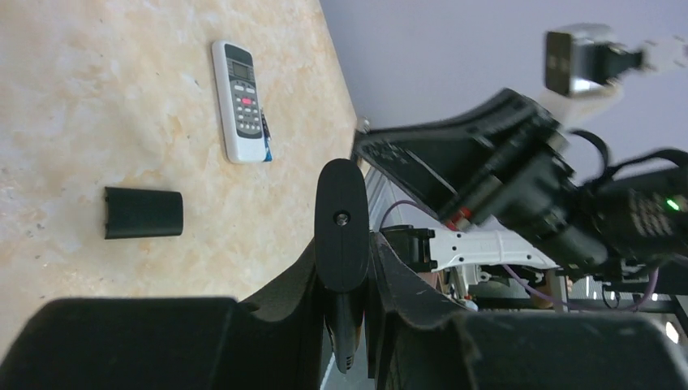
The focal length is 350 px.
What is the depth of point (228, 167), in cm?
38.5
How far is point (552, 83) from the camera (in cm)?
24.0
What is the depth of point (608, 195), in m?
0.237
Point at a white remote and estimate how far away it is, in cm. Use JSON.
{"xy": [233, 60], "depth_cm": 38.5}
